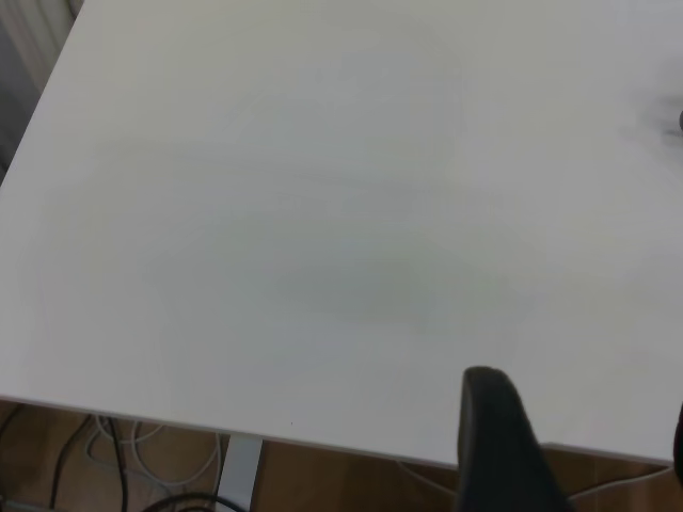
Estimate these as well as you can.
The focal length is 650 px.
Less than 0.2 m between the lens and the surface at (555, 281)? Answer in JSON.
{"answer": false}
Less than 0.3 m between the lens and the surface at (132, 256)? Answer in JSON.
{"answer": false}
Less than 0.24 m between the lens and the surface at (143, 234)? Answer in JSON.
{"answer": false}
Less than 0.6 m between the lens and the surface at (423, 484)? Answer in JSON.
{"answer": false}
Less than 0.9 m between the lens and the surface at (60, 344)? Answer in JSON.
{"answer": true}
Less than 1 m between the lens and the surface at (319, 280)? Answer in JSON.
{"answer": true}
